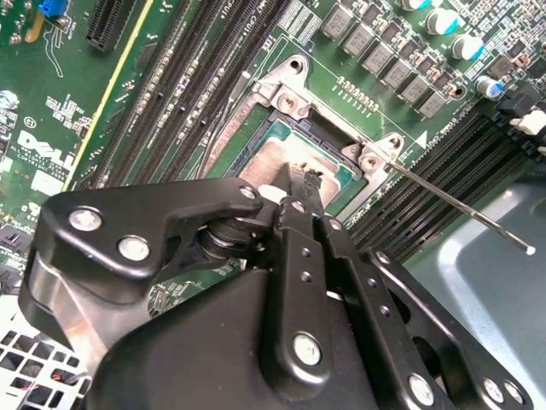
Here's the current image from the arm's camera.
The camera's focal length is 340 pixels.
Prompt: How far is the cpu at (265, 158) from where the picture was taken? Reply in plain English.
Response: 15.0 cm from the camera.

Prompt: Find the distance between the thin locking lever at (489, 224) and the camera. Reply in plain English.
Response: 10.3 cm or so.

Prompt: Distance from camera: which is greater, the spot at pixel (320, 315) or the spot at pixel (515, 248)? Reply in plain English.
Response: Looks like the spot at pixel (515, 248).

Prompt: If I'm looking through this camera, how far away is the spot at pixel (519, 153)? Reply in plain English.
Response: 15.2 cm from the camera.

Prompt: does the spot at pixel (29, 390) sit closer to the lens than the spot at pixel (362, 90) does
(Y/N)
Response: N.

Prompt: Depth reading at the spot at pixel (304, 335)? Reply in plain English.
Response: Roughly 6.6 cm from the viewpoint.

Prompt: Judging from the image, how far is the spot at pixel (29, 390) from the cpu at (265, 158)? Reply in plain English.
Response: 22.3 cm

